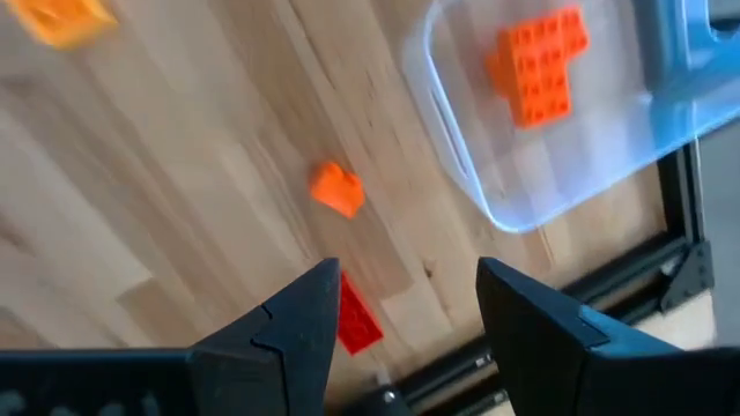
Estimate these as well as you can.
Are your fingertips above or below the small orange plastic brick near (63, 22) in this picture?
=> Below.
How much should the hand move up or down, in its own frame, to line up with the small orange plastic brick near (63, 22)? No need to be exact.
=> Up by 8 cm.
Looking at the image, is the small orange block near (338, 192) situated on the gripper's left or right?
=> Left.
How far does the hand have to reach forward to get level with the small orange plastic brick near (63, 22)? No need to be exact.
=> 12 cm.
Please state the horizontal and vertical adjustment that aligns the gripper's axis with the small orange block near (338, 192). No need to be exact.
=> Left by 4 cm; down by 2 cm.
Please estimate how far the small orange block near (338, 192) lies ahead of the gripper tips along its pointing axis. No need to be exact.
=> 14 cm.
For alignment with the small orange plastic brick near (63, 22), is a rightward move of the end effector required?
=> No.
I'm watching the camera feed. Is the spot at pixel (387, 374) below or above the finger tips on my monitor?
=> Below.
